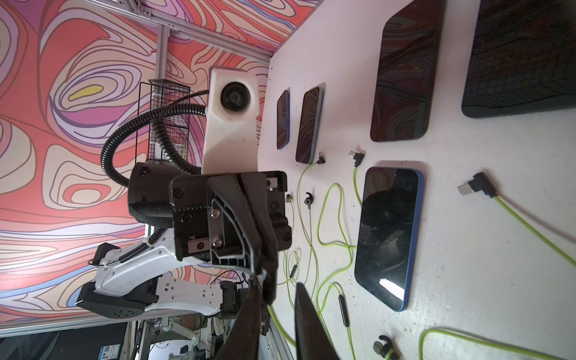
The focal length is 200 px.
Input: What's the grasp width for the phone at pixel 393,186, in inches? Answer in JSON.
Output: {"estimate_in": 2.9}
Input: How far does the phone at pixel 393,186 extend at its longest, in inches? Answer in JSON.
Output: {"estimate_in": 6.0}
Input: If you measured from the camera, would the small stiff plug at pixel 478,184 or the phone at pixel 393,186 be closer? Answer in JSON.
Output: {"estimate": "small stiff plug"}
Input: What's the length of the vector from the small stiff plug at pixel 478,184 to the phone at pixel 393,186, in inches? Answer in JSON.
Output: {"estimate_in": 3.1}
